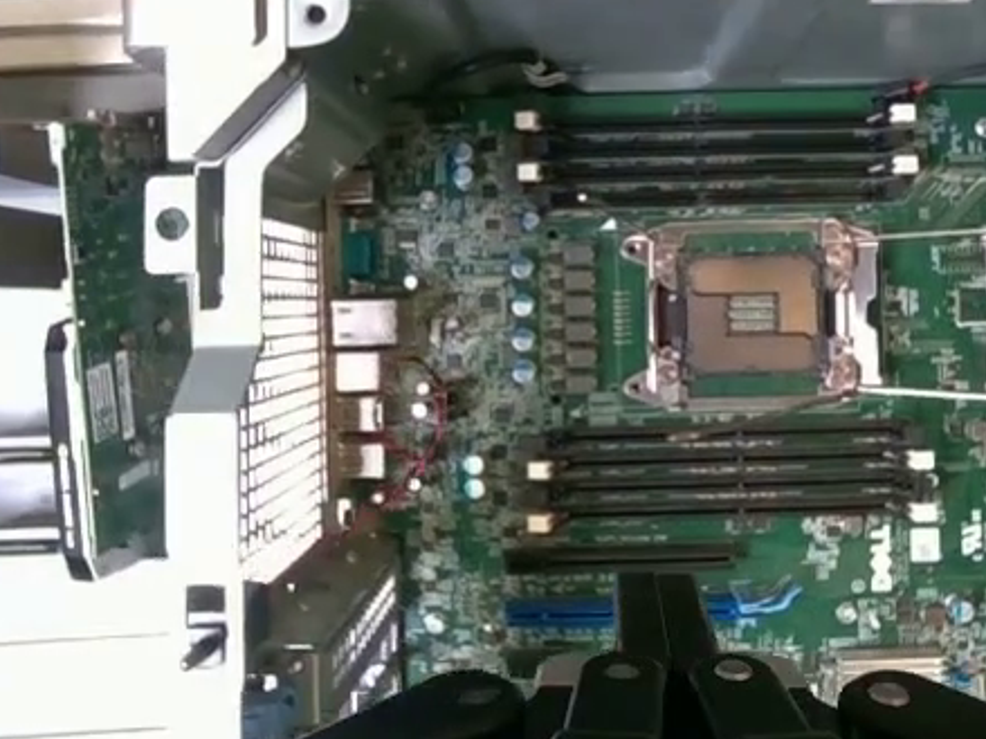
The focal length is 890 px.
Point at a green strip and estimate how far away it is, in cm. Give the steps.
Position in the image: (99, 331)
Opposite edges: (117, 125), (145, 555)
Apparent size = √((145 - 117)² + (555 - 125)²) = 431 px
Actual size ≈ 15.7 cm
Distance = focal length · actual size / apparent size = 890 · 15.7 / 431 = 32.4 cm
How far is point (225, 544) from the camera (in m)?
0.21
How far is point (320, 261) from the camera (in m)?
0.32
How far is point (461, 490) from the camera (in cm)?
35.6
